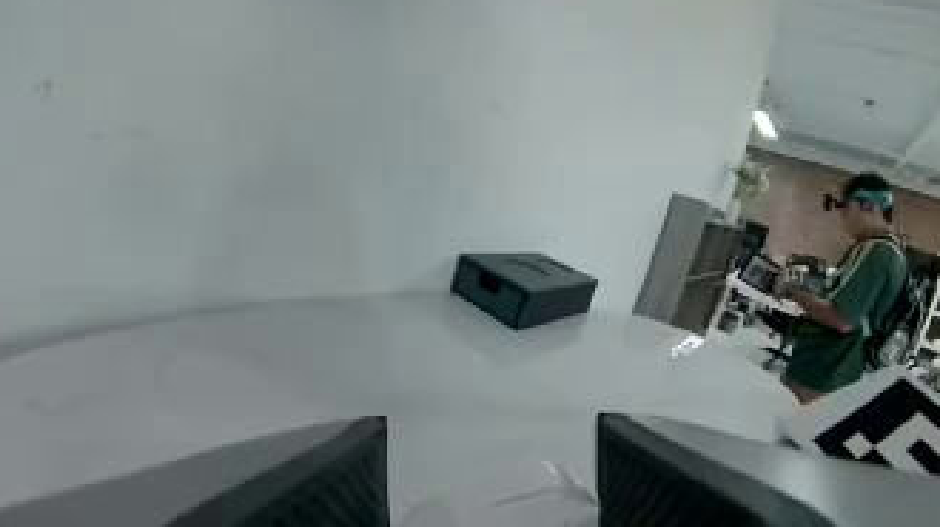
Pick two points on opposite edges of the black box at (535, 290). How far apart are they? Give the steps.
Actual span ~ 26.3 cm
Endpoints: (451, 290), (593, 290)
Span in the image = 593 - 451 = 142 px
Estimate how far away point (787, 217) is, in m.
3.799
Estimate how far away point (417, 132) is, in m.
0.592
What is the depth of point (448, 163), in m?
0.654
